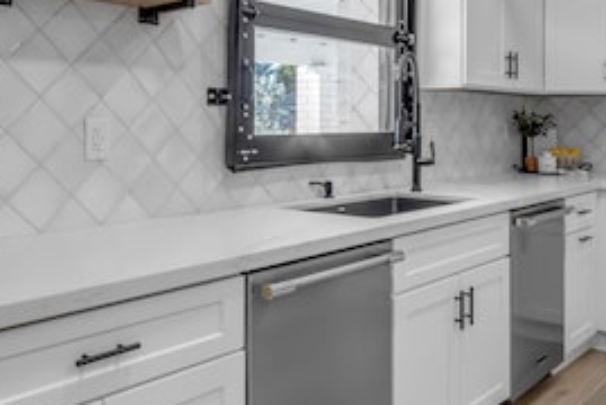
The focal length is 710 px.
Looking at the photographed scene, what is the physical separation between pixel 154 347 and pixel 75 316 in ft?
0.68

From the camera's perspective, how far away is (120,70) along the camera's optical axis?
210 centimetres

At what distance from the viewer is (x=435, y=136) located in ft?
11.4

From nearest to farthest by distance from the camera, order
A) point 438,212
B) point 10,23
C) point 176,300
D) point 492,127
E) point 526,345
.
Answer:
point 176,300
point 10,23
point 438,212
point 526,345
point 492,127

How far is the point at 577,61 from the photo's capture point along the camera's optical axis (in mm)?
3771

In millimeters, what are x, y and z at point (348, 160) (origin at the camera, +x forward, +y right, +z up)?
(2928, 191, 179)

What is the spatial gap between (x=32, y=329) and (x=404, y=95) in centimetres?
217

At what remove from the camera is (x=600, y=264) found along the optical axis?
356cm

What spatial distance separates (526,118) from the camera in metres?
4.12

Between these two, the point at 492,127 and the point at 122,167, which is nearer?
the point at 122,167

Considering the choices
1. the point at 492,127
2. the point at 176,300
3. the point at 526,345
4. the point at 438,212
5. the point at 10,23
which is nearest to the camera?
the point at 176,300

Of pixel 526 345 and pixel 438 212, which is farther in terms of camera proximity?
pixel 526 345

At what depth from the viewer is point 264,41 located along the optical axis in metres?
2.57

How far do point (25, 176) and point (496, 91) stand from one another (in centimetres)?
238

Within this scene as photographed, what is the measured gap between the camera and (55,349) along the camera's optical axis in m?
1.34

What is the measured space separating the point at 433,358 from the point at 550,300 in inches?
38.4

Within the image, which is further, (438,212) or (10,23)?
(438,212)

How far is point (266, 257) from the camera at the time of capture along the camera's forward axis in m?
1.73

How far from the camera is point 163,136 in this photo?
2.23m

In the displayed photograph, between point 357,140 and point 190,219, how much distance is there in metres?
0.97

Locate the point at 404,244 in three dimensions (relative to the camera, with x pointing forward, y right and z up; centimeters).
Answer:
(223, 32, -13)

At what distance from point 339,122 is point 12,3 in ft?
4.80

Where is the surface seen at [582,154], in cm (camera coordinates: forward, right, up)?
(422, 169, 30)
